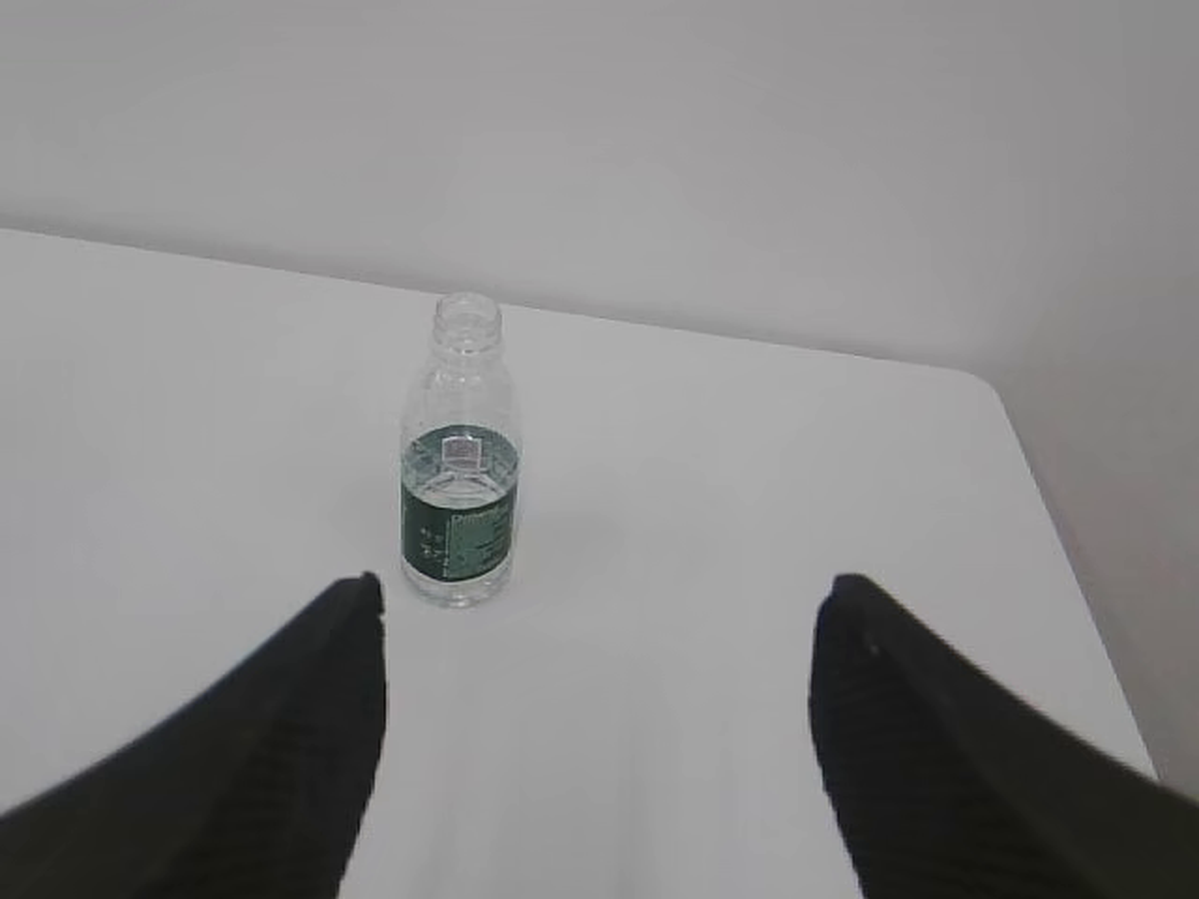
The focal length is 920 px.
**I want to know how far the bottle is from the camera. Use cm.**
~42.2 centimeters

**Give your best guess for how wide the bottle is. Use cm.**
~5.4 centimeters

